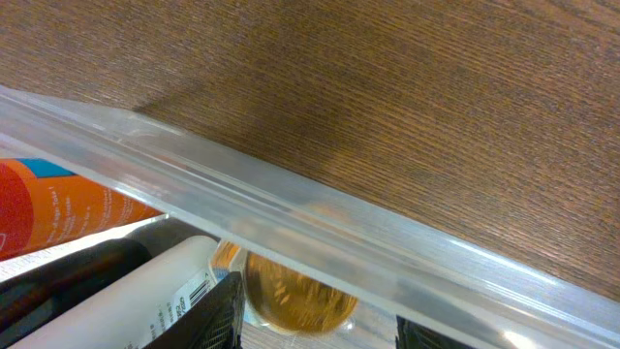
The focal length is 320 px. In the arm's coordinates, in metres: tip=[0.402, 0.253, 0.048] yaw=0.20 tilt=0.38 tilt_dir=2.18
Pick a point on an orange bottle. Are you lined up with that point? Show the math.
Orange bottle: at (59, 207)
Where the gripper would land: (325, 237)
Error right in the picture ≈ -0.068 m
Error up in the picture ≈ 0.025 m
Picture right, in the arm's axes = (cos(yaw), sin(yaw)) = (cos(0.20), sin(0.20)) = (0.980, 0.199)
Picture up, in the arm's axes = (-sin(yaw), cos(yaw)) = (-0.199, 0.980)
Move = error right * picture right + error up * picture up = -0.068 * (0.980, 0.199) + 0.025 * (-0.199, 0.980) = (-0.072, 0.011) m
New position = tip + move = (0.402, 0.253) + (-0.072, 0.011) = (0.330, 0.264) m
Distance to move = sqrt((-0.072)^2 + 0.011^2) = 0.073 m
Lined up (within 0.02 m)? 0.073 >= 0.02, so no
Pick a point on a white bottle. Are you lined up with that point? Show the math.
White bottle: at (128, 314)
Where the gripper would land: (325, 237)
Error right in the picture ≈ -0.050 m
Error up in the picture ≈ -0.006 m
Picture right, in the arm's axes = (cos(yaw), sin(yaw)) = (cos(0.20), sin(0.20)) = (0.980, 0.199)
Picture up, in the arm's axes = (-sin(yaw), cos(yaw)) = (-0.199, 0.980)
Move = error right * picture right + error up * picture up = -0.050 * (0.980, 0.199) + (-0.006) * (-0.199, 0.980) = (-0.048, -0.016) m
New position = tip + move = (0.402, 0.253) + (-0.048, -0.016) = (0.354, 0.237) m
Distance to move = sqrt((-0.048)^2 + (-0.016)^2) = 0.051 m
Lined up (within 0.02 m)? 0.051 >= 0.02, so no
